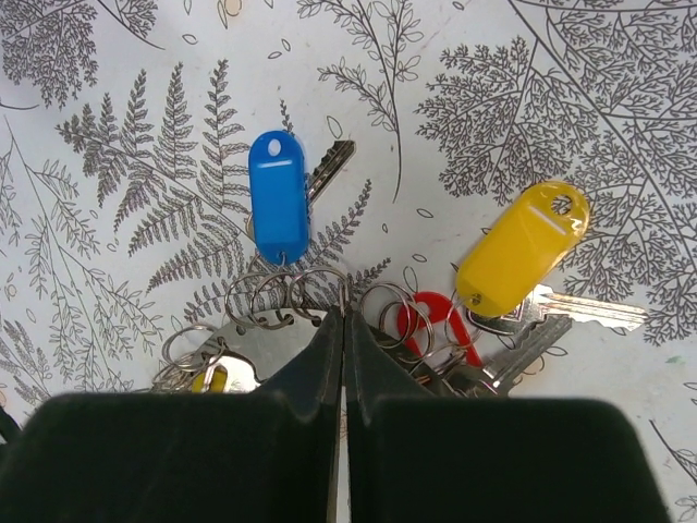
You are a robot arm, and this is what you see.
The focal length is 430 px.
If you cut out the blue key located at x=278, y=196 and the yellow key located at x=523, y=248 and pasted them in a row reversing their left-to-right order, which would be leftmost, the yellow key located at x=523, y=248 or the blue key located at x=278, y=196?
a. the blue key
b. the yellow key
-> b. the yellow key
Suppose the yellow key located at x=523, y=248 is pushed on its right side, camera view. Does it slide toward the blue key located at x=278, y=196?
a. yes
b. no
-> a. yes
